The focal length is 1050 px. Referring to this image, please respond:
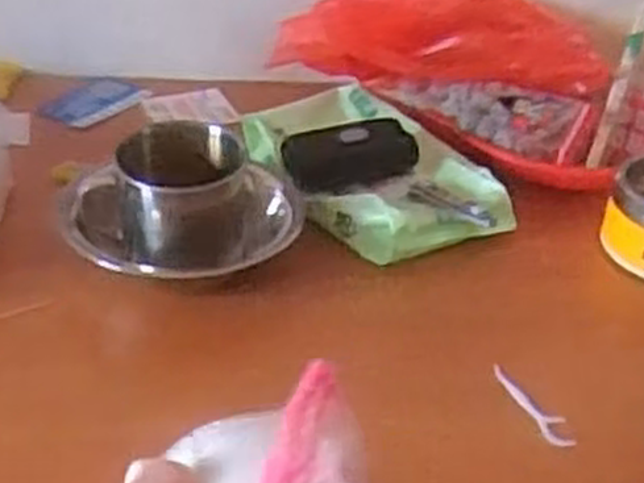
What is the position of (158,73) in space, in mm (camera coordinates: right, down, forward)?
(-148, -153, 950)

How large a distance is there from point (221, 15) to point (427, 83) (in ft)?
0.753

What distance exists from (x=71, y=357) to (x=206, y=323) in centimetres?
8.9

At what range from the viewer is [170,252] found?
0.667 m

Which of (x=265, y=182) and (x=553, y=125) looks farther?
(x=553, y=125)

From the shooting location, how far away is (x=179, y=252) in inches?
26.29

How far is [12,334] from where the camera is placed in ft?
2.021

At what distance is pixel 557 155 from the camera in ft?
2.522

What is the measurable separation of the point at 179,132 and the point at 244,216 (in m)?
0.067

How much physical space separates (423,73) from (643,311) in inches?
9.79

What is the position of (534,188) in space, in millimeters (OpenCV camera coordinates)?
(151, -37, 751)

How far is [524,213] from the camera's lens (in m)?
0.737

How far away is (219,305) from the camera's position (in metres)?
0.677

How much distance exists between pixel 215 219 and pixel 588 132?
319mm

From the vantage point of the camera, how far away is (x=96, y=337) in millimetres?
635

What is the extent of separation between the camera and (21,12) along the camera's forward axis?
944 millimetres

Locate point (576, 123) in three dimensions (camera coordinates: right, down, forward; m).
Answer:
(0.185, -0.086, 0.770)

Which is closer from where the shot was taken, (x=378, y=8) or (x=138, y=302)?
(x=138, y=302)

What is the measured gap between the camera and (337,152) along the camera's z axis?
74.5cm

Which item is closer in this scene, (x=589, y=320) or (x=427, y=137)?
(x=589, y=320)

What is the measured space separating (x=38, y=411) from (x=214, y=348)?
0.117 m
